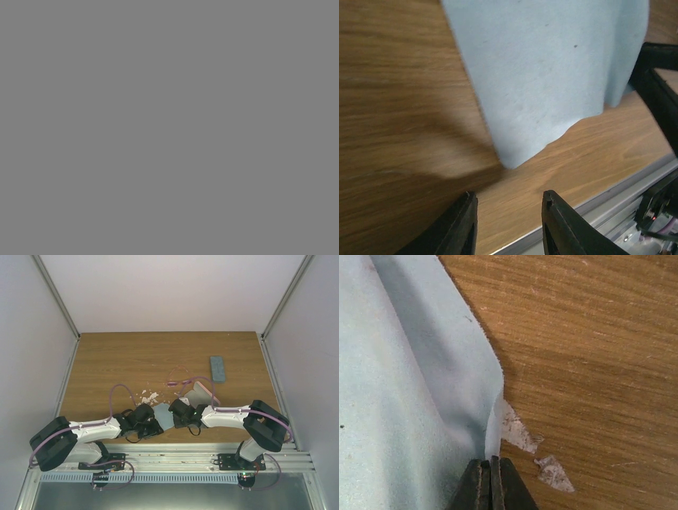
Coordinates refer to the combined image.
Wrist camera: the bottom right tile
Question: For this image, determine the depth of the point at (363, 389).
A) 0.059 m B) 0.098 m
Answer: B) 0.098 m

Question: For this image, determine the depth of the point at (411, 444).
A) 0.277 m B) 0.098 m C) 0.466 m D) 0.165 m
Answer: B) 0.098 m

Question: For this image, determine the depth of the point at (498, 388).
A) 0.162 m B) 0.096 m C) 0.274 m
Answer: B) 0.096 m

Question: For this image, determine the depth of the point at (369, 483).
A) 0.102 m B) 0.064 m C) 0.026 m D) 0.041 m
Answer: A) 0.102 m

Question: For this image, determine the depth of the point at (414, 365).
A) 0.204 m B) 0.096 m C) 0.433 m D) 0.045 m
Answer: B) 0.096 m

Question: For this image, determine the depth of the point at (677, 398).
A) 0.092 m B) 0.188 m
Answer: A) 0.092 m

